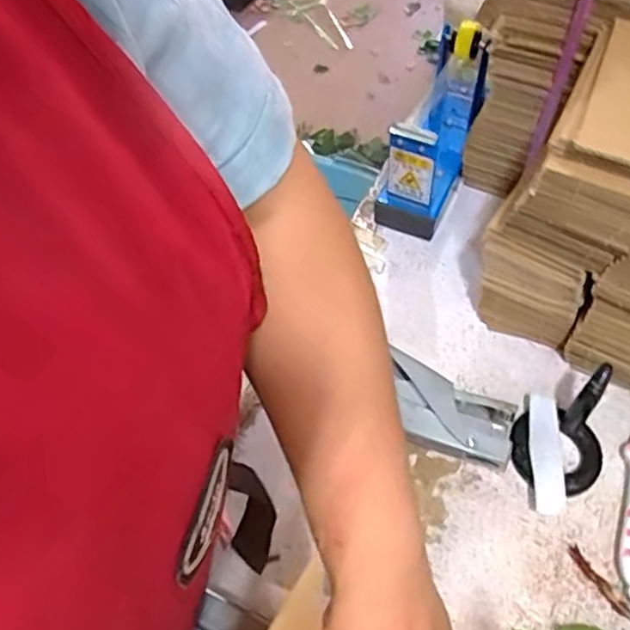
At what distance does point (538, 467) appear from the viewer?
0.469 m

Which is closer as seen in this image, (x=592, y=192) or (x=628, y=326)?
(x=592, y=192)

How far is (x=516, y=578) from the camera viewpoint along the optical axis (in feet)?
1.460

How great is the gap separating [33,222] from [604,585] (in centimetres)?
43.2

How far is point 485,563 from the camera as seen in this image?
45.1 cm

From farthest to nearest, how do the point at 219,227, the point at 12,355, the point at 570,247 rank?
the point at 570,247, the point at 219,227, the point at 12,355

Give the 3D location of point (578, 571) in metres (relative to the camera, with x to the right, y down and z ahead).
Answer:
(0.183, 0.176, 0.443)

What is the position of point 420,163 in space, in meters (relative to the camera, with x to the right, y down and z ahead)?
(0.091, -0.131, 0.540)

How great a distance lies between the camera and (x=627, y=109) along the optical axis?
0.375m

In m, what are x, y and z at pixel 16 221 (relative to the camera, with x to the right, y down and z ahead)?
(-0.070, -0.023, 0.160)

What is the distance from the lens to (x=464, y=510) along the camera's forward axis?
0.469m

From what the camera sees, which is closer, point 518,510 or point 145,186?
point 145,186

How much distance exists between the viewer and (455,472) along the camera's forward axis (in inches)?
19.11

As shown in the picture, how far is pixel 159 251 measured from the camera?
20.0cm

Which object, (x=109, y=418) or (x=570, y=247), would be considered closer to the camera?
(x=109, y=418)

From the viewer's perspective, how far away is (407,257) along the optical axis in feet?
1.947

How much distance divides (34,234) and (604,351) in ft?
1.441

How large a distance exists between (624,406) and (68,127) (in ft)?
1.559

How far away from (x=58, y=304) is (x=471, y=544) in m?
0.376

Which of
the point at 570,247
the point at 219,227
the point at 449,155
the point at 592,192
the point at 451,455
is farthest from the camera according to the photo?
the point at 449,155

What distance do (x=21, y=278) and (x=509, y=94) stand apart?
474 millimetres

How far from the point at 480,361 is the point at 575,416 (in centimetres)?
8.8

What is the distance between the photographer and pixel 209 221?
0.226 metres
